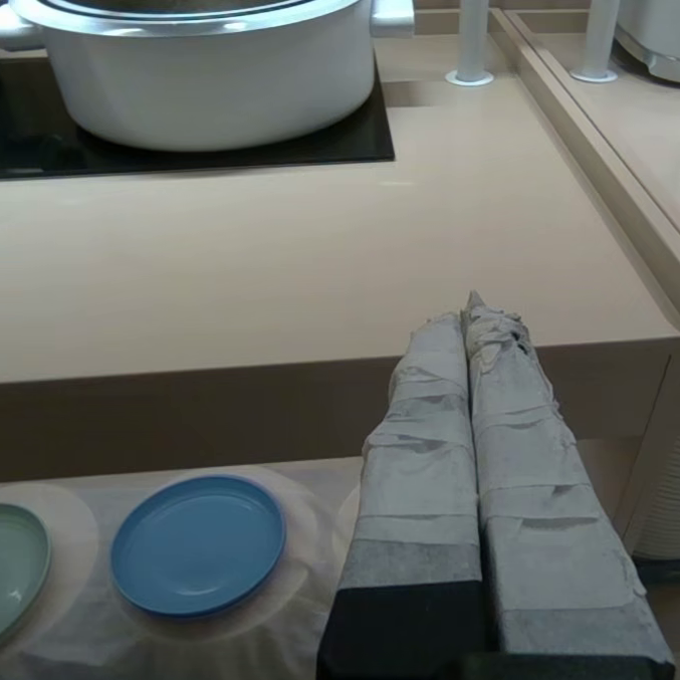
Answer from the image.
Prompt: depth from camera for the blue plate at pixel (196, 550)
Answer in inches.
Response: approximately 28.9 in

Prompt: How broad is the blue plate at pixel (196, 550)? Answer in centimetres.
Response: approximately 19.0 cm

